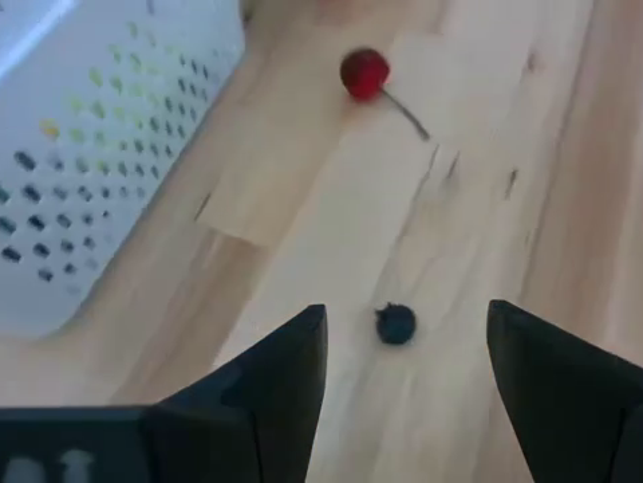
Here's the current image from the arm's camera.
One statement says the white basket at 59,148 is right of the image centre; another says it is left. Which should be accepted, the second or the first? the second
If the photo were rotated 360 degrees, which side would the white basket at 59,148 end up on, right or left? left
